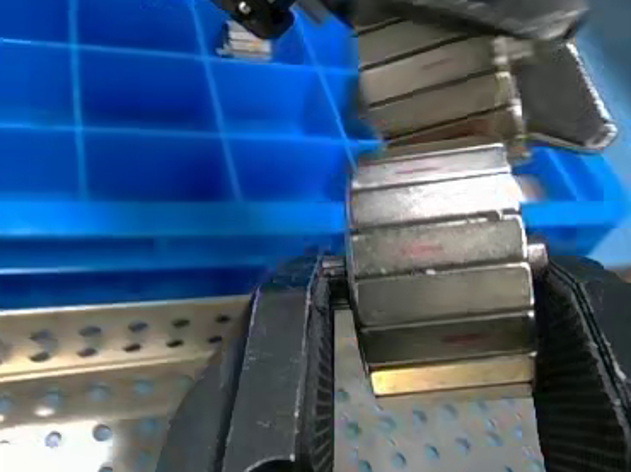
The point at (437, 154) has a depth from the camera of 0.09 m.
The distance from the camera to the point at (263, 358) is 0.07 m.
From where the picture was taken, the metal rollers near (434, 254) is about 0.08 m away.
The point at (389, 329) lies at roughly 0.09 m from the camera.
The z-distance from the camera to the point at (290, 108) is 0.35 m.
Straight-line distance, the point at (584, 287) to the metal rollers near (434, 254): 0.02 m.
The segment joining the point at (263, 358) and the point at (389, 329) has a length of 0.02 m.
